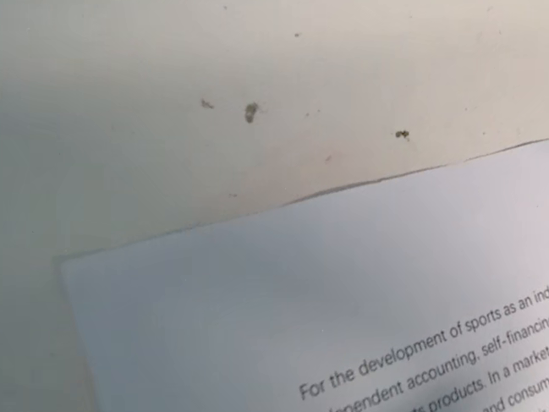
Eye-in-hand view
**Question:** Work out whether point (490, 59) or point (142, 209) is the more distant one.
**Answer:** point (490, 59)

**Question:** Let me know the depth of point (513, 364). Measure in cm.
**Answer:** 12.4

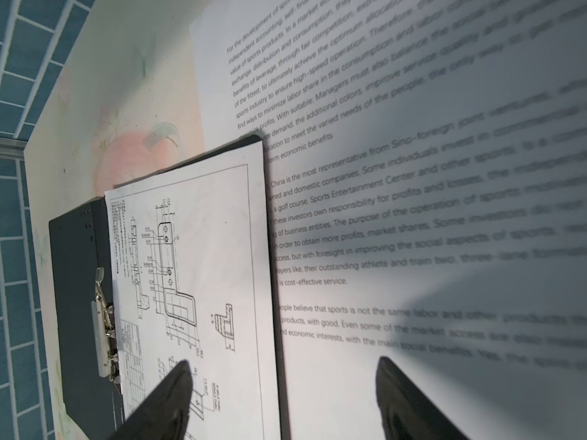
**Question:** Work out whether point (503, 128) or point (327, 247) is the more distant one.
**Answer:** point (327, 247)

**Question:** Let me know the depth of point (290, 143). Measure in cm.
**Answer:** 12.9

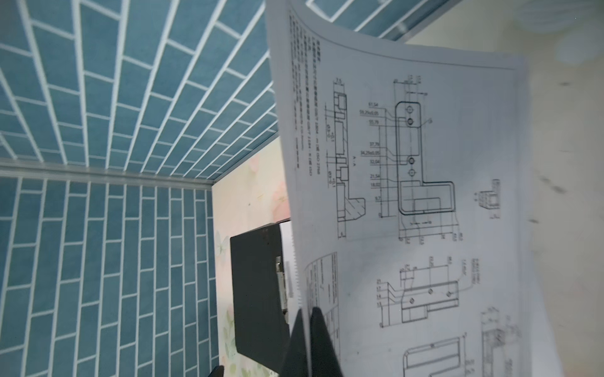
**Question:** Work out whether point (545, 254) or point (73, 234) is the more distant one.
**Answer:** point (73, 234)

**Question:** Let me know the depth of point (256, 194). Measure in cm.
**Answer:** 57.6

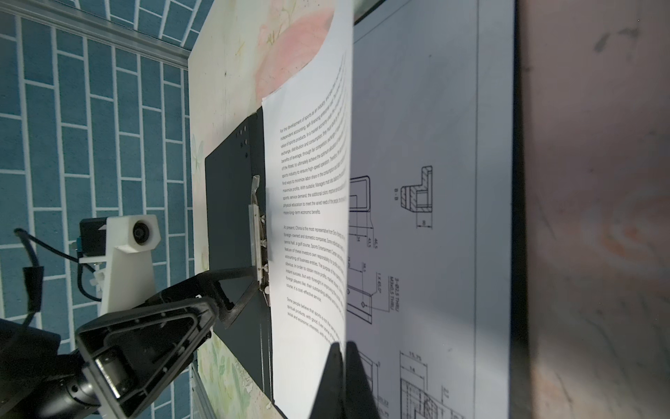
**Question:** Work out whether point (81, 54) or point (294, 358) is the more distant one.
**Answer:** point (81, 54)

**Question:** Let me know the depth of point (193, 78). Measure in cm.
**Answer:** 50.4

